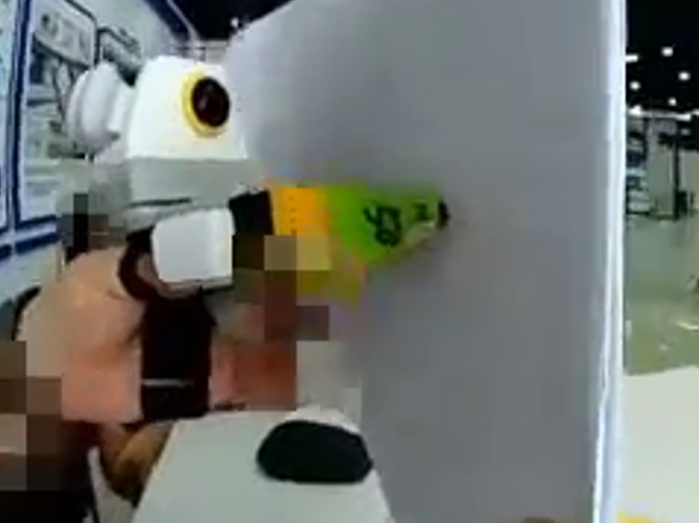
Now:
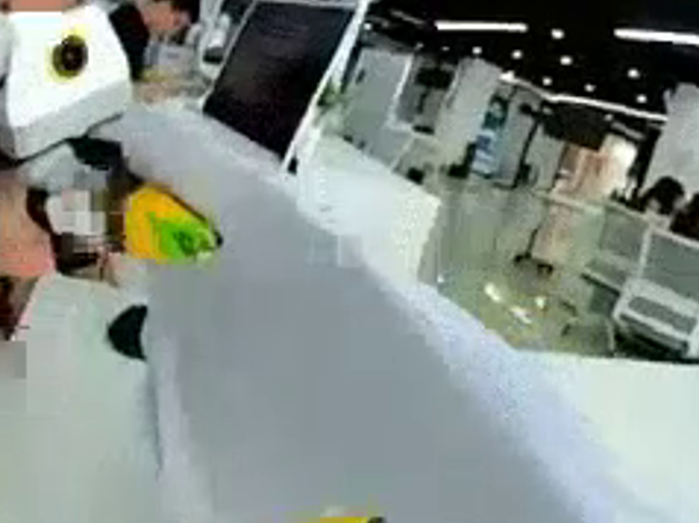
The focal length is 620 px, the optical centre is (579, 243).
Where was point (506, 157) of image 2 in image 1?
[659, 189]
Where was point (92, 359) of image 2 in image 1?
[242, 485]
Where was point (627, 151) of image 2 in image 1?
out of view
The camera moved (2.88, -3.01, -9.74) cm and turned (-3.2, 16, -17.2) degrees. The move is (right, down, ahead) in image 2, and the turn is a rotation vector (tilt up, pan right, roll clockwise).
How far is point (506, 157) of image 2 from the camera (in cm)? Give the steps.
Same point in image 1: (659, 189)
Lens distortion: small
Corrected for the turn = (659, 189) rotated by (3.2, -16, 17.2) degrees = (505, 154)
Disparity in y = 154 - 157 = -3 px, too small to triangulate
Depth: about 545.7 cm
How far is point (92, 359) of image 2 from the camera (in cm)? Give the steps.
Same point in image 1: (242, 485)
Lens distortion: too large to triangulate
Depth: about 39.5 cm
